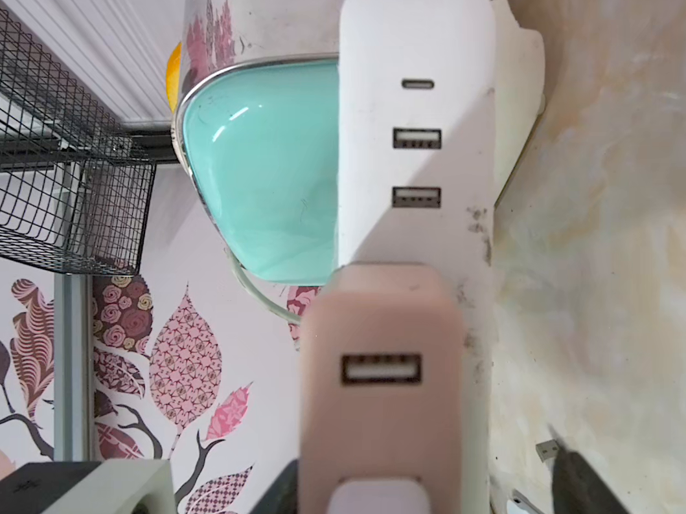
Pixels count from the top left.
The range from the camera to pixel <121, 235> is 646 millimeters.
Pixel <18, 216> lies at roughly 647 millimeters from the camera.
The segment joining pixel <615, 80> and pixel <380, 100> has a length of 123 millimeters.
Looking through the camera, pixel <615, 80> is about 156 millimeters away.
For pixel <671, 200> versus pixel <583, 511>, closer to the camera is pixel <583, 511>.
